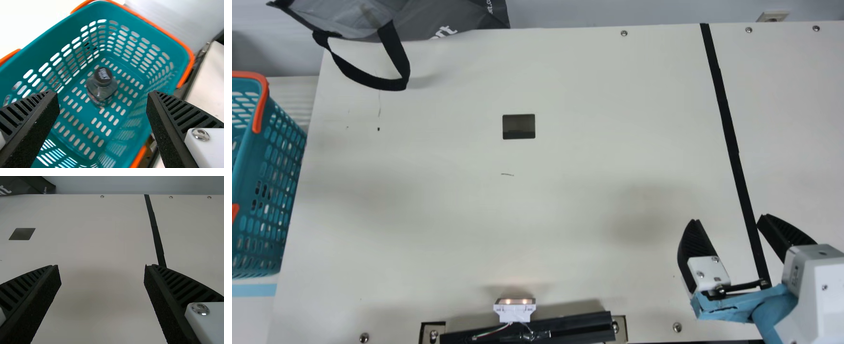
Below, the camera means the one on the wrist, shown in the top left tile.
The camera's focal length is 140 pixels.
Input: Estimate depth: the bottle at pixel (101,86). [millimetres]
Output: 278 millimetres
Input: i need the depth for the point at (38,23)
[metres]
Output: 0.49 metres
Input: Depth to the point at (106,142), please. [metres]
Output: 0.38 metres
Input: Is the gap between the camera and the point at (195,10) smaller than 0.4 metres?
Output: No
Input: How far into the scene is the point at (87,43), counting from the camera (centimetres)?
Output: 39 centimetres
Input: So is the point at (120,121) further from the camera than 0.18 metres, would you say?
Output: Yes
